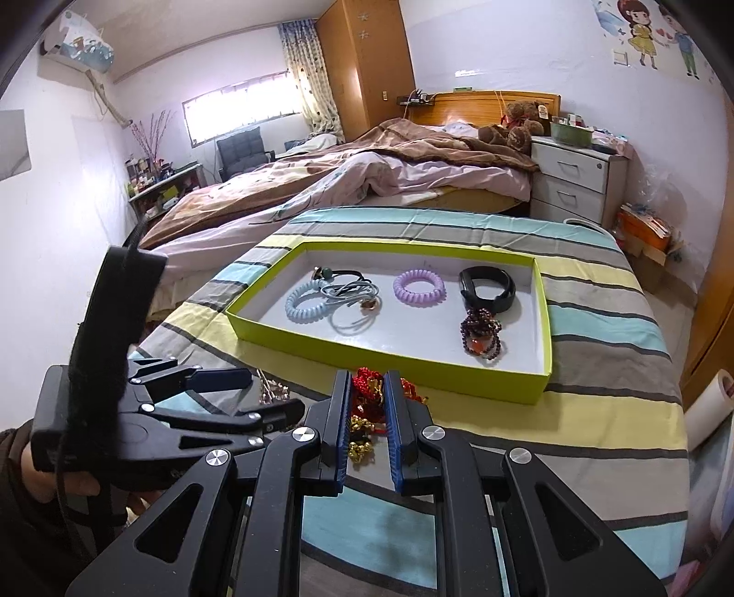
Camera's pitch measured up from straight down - 53 deg
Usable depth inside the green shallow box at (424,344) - 0.031 m
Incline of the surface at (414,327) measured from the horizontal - 1 deg
